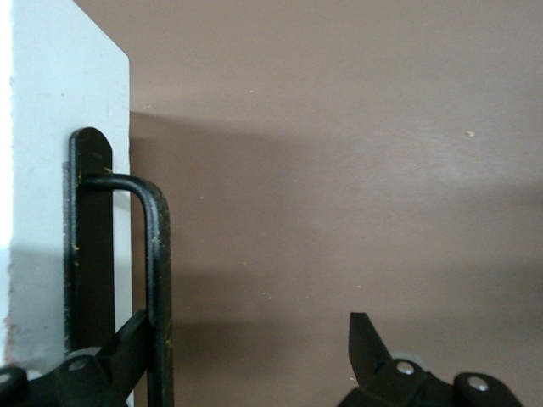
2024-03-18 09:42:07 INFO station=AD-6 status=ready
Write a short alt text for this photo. Black gripper fingers near a black handle mounted on a white panel.
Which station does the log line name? AD-6
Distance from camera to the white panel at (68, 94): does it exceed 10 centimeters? yes
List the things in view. A white panel, a black handle with a backing plate, two black gripper fingers with screws, and a brownish surface with small specks.
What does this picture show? It shows a black handle on a white panel at the left, with black gripper fingers at the bottom and a plain brownish surface behind them.
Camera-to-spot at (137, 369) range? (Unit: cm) about 13.1 centimeters
